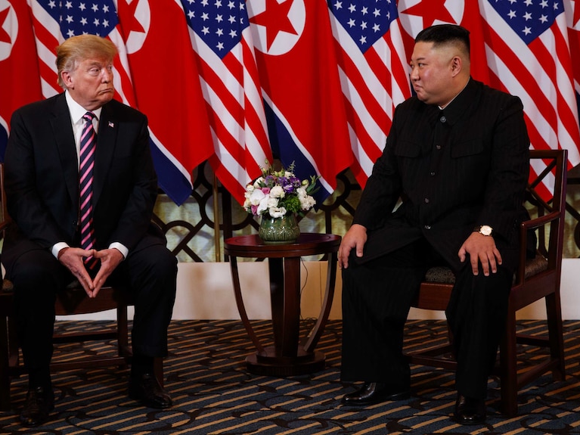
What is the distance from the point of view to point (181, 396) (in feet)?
10.3

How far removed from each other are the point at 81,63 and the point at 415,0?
190cm

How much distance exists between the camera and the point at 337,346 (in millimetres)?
3893

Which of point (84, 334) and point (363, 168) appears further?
point (363, 168)

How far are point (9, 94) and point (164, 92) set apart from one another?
83cm

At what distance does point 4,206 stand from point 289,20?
71.3 inches

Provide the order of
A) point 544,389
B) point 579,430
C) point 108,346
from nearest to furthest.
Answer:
point 579,430 < point 544,389 < point 108,346

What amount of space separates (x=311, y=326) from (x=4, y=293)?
6.16 ft

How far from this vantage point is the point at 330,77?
13.9 ft

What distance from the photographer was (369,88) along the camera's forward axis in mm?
4238

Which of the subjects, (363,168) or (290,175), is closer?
(290,175)

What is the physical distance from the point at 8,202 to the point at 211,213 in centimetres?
176

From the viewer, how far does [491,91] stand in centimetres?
302

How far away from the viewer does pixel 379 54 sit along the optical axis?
13.8 ft

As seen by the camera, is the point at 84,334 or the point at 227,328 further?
the point at 227,328

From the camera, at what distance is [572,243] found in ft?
15.0

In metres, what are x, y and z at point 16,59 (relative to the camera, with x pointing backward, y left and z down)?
(-4.27, 1.46, -0.84)

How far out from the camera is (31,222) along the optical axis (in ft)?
9.82

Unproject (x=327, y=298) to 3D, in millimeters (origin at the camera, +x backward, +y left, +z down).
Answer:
(-3527, -165, 353)

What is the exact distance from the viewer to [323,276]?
455 cm

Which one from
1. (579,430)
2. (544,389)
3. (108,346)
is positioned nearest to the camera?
(579,430)

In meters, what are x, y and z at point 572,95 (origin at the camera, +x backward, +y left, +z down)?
(-4.06, -1.41, -0.61)

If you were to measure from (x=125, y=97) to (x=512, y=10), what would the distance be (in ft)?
6.68
